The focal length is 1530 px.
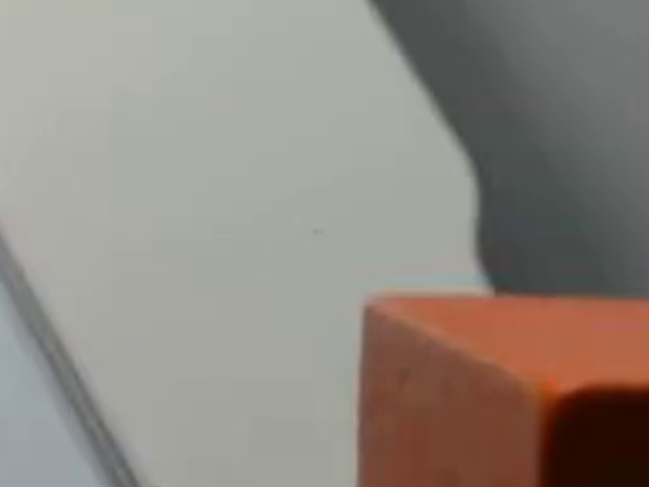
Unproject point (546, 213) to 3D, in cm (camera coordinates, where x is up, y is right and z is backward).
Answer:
(1.5, 10.4, -74.8)

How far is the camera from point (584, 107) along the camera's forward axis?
28.03 inches

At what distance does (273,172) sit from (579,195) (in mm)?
145

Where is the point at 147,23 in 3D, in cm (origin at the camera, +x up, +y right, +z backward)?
(10.1, -8.0, -69.9)

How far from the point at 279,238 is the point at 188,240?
4.4 cm

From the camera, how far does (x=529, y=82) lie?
733 mm

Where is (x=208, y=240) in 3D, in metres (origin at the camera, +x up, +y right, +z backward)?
(0.001, -0.049, -0.656)

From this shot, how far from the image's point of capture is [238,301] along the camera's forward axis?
64.7 cm

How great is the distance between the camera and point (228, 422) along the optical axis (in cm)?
61.6

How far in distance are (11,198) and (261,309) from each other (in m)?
0.116

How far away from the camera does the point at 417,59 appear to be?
2.585ft

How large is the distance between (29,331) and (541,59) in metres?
0.278

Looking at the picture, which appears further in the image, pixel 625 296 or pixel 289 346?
pixel 625 296

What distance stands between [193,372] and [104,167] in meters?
0.098

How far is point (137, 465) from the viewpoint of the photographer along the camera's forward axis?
0.588 meters

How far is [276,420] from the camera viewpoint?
0.628m

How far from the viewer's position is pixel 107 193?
64.3cm

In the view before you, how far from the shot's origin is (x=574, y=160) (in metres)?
0.725

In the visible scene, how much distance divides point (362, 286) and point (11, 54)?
0.184 m

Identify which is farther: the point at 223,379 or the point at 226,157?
the point at 226,157
